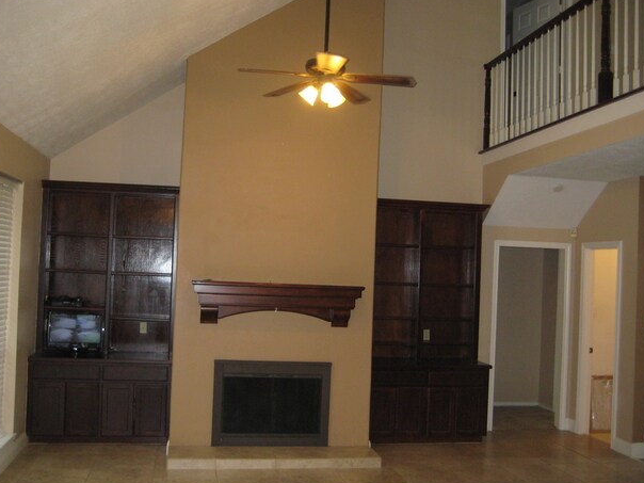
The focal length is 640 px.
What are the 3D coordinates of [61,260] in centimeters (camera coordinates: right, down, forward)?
(-266, 20, 659)

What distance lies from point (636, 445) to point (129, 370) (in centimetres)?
502

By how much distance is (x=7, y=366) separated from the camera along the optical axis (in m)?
5.56

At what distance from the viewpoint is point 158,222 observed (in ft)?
21.8

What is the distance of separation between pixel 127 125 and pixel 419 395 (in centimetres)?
416

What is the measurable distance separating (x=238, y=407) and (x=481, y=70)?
4.66m

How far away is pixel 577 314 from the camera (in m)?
7.37

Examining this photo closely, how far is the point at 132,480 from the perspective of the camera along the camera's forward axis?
515cm

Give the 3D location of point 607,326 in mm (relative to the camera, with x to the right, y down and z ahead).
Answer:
(3311, 990, 7451)

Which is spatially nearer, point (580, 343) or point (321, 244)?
point (321, 244)

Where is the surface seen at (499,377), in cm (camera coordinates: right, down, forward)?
(234, 180, 847)

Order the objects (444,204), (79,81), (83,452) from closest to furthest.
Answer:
(79,81), (83,452), (444,204)

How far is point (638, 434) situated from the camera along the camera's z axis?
637 cm

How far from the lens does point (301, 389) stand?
5973 mm

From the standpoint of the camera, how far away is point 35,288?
247 inches

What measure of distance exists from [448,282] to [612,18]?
3295mm

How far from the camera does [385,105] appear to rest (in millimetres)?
7252

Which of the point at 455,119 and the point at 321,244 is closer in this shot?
the point at 321,244

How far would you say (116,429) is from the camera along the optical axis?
615cm

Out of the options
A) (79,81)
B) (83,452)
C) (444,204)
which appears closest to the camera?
(79,81)

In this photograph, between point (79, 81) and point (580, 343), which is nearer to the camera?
point (79, 81)

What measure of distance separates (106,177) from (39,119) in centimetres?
164

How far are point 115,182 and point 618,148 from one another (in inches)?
189
